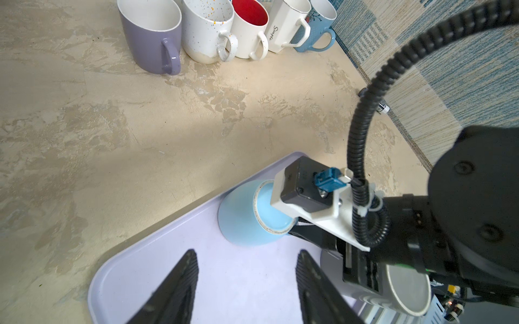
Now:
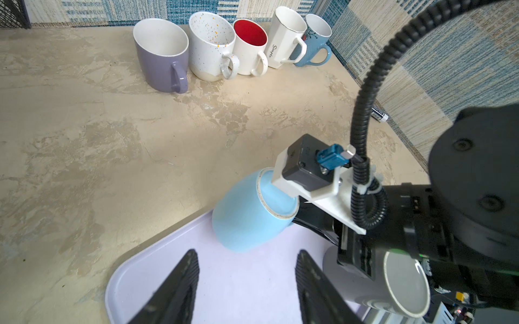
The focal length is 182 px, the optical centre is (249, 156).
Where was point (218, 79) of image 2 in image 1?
[213, 61]
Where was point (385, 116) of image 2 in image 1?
[386, 107]
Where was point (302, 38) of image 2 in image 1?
[306, 20]
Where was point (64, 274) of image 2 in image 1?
[42, 273]
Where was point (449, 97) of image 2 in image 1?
[453, 90]
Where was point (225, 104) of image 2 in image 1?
[221, 89]
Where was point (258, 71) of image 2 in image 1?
[257, 54]
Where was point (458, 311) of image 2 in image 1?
[449, 303]
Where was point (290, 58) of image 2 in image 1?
[292, 42]
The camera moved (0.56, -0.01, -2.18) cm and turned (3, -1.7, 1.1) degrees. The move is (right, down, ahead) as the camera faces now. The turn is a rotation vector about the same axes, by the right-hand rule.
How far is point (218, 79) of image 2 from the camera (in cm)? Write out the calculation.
In image 1: (213, 61)
Lens distortion: small, but non-square pixels can throw off triangulation
Estimated depth ≈ 41.1 cm
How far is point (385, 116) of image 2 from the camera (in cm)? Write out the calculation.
In image 1: (386, 107)
Lens distortion: small
With the camera's turn undone = (386, 107) rotated by (-3, 1.7, -1.1) degrees = (392, 113)
Shift in x = 392 − 385 = 7 px, too small to triangulate
Estimated depth ≈ 55.5 cm
